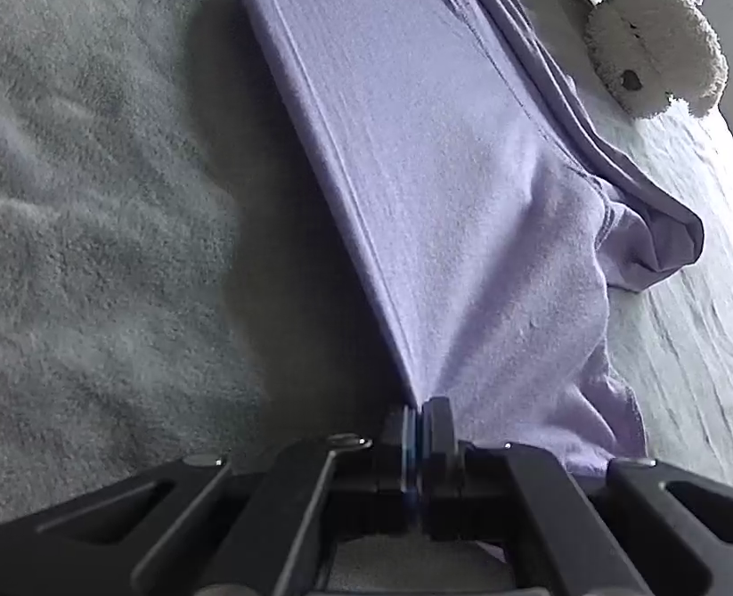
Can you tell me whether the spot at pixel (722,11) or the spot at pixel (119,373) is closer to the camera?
The spot at pixel (119,373)
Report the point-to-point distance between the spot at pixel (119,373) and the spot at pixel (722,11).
About 2737 millimetres
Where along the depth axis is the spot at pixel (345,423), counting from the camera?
About 164 millimetres
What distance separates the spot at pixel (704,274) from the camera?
About 554 millimetres
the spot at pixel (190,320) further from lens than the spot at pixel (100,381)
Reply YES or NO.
YES
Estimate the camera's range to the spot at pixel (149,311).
About 136 millimetres
